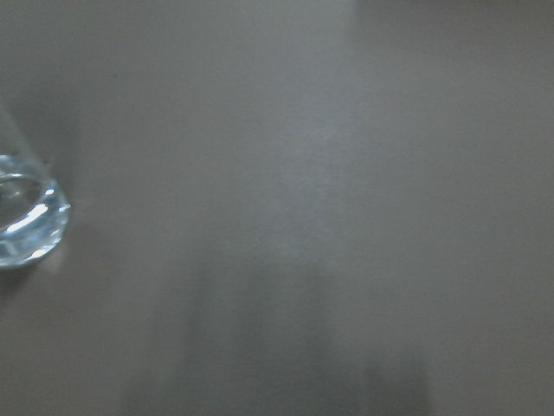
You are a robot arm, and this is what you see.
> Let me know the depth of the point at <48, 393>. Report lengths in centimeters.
20.5 centimeters.
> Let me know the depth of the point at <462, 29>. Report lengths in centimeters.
40.2 centimeters.
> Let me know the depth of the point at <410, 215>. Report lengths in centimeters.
27.9 centimeters.
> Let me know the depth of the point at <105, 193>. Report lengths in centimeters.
27.1 centimeters.
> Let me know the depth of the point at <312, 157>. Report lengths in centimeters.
30.0 centimeters.
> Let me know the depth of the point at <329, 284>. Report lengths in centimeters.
24.7 centimeters.
